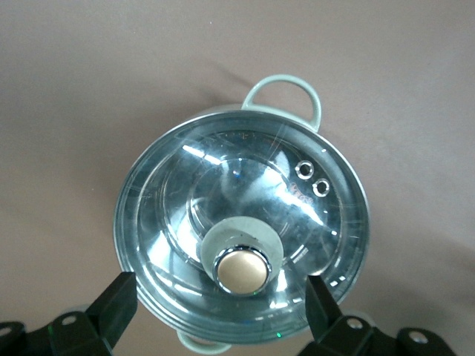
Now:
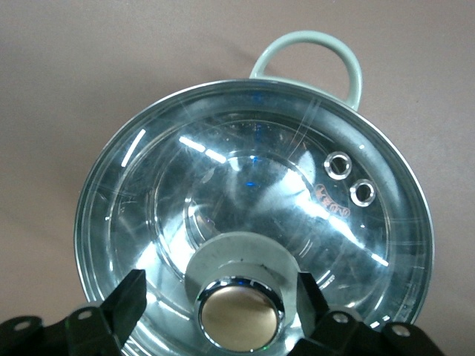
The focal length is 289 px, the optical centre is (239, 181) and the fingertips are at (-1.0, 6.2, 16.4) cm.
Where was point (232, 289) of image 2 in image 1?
[237, 253]
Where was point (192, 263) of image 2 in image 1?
[206, 239]
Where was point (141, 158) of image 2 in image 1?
[161, 165]
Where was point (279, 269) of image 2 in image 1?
[267, 240]
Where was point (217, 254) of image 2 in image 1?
[224, 232]
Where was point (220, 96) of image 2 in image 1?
[221, 120]
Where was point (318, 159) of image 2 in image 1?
[291, 159]
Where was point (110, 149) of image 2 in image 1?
[141, 160]
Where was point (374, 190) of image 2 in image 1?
[329, 185]
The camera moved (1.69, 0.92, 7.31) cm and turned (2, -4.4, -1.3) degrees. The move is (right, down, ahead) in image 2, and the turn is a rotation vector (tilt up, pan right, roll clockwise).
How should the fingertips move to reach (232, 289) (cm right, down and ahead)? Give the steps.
In image 1: (237, 253)
Lens distortion: small
With the camera's turn undone = (237, 253) rotated by (-2, 4.4, 1.3) degrees = (258, 264)
Parallax in x = 258 - 232 = 26 px
Pixels from centre = 258 - 239 = 19 px
Depth = (focal length · move right - pixels from centre · move ahead) / parallax = (289 · 1.69 - 19 · 7.31) / 26 = (488.41 - 138.89) / 26 = 349.52 / 26 = 13.4 cm
Right of the camera = (x - centre x) · depth / focal length = (232 - 239) · 13.4 / 289 = -0.3 cm
Down from the camera = (y - centre y) · depth / focal length = (289 - 181) · 13.4 / 289 = 5.0 cm
From the fingertips = (right, down, depth) - fingertips = (-0.3, 5.0, 13.4) - (-1.0, 6.2, 16.4) = (0.7, -1.2, -3.0) cm
Between the fingers? maybe
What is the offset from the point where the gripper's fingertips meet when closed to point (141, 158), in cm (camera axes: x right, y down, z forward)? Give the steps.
In image 1: (161, 165)
Lens distortion: small
With the camera's turn undone = (161, 165) rotated by (-2, 4.4, 1.3) degrees = (185, 174)
Parallax in x = 185 - 141 = 44 px
Pixels from centre = 185 - 239 = -54 px
Depth = (focal length · move right - pixels from centre · move ahead) / parallax = (289 · 1.69 - (-54) · 7.31) / 44 = (488.41 - (-394.74)) / 44 = 883.15 / 44 = 20.1 cm
Right of the camera = (x - centre x) · depth / focal length = (141 - 239) · 20.1 / 289 = -6.8 cm
Down from the camera = (y - centre y) · depth / focal length = (158 - 181) · 20.1 / 289 = -1.6 cm
From the fingertips = (right, down, depth) - fingertips = (-6.8, -1.6, 20.1) - (-1.0, 6.2, 16.4) = (-5.8, -7.8, 3.7) cm
Between the fingers? no
